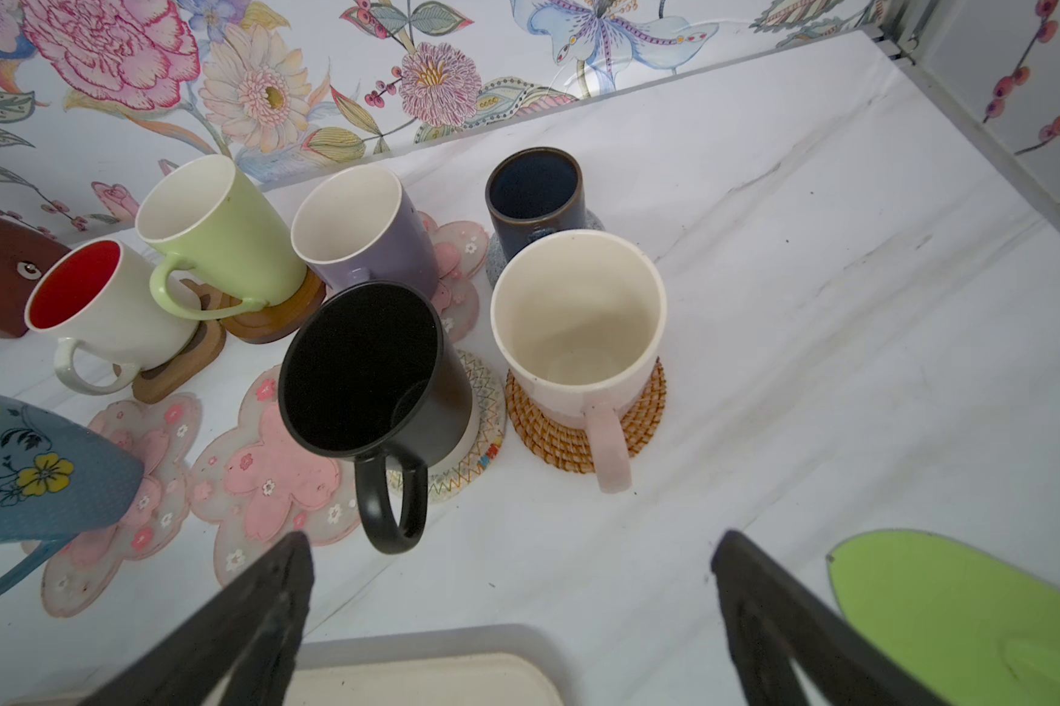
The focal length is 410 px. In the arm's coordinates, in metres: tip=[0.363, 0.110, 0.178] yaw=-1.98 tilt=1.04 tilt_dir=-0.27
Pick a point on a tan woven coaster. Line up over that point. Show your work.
Tan woven coaster: pixel (646, 413)
Spot straight below the gripper: (572, 575)
Offset right in the image ≈ 0.056 m
Offset up in the image ≈ 0.083 m
Image right, in the arm's axes = (cos(yaw), sin(yaw)) = (cos(-1.98), sin(-1.98)) = (-0.398, -0.917)
Image up, in the arm's axes = (-sin(yaw), cos(yaw)) = (0.917, -0.398)
Move = offset right × image right + offset up × image up = 0.056 × (-0.398, -0.917) + 0.083 × (0.917, -0.398) = (0.054, -0.084) m
New position = tip + move = (0.363, 0.110) + (0.054, -0.084) = (0.417, 0.026) m
Distance to move = √(0.054² + (-0.084)²) = 0.100 m
Already lined up (within 0.02 m)? 0.100 ≥ 0.02, so no
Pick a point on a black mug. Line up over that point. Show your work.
Black mug: pixel (364, 367)
Spot straight below the gripper: (572, 575)
Offset right in the image ≈ -0.117 m
Offset up in the image ≈ 0.108 m
Image right, in the arm's axes = (cos(yaw), sin(yaw)) = (cos(-1.98), sin(-1.98)) = (-0.398, -0.917)
Image up, in the arm's axes = (-sin(yaw), cos(yaw)) = (0.917, -0.398)
Move = offset right × image right + offset up × image up = -0.117 × (-0.398, -0.917) + 0.108 × (0.917, -0.398) = (0.146, 0.064) m
New position = tip + move = (0.363, 0.110) + (0.146, 0.064) = (0.509, 0.174) m
Distance to move = √(0.146² + 0.064²) = 0.159 m
Already lined up (within 0.02 m)? 0.159 ≥ 0.02, so no
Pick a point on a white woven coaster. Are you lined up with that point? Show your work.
White woven coaster: pixel (482, 446)
Spot straight below the gripper: (572, 575)
Offset right in the image ≈ -0.054 m
Offset up in the image ≈ 0.071 m
Image right, in the arm's axes = (cos(yaw), sin(yaw)) = (cos(-1.98), sin(-1.98)) = (-0.398, -0.917)
Image up, in the arm's axes = (-sin(yaw), cos(yaw)) = (0.917, -0.398)
Move = offset right × image right + offset up × image up = -0.054 × (-0.398, -0.917) + 0.071 × (0.917, -0.398) = (0.087, 0.021) m
New position = tip + move = (0.363, 0.110) + (0.087, 0.021) = (0.450, 0.131) m
Distance to move = √(0.087² + 0.021²) = 0.089 m
Lined up (within 0.02 m)? 0.089 ≥ 0.02, so no
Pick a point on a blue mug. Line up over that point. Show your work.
Blue mug: pixel (36, 477)
Spot straight below the gripper: (572, 575)
Offset right in the image ≈ -0.322 m
Offset up in the image ≈ 0.053 m
Image right, in the arm's axes = (cos(yaw), sin(yaw)) = (cos(-1.98), sin(-1.98)) = (-0.398, -0.917)
Image up, in the arm's axes = (-sin(yaw), cos(yaw)) = (0.917, -0.398)
Move = offset right × image right + offset up × image up = -0.322 × (-0.398, -0.917) + 0.053 × (0.917, -0.398) = (0.177, 0.274) m
New position = tip + move = (0.363, 0.110) + (0.177, 0.274) = (0.540, 0.384) m
Distance to move = √(0.177² + 0.274²) = 0.326 m
Already lined up (within 0.02 m)? 0.326 ≥ 0.02, so no
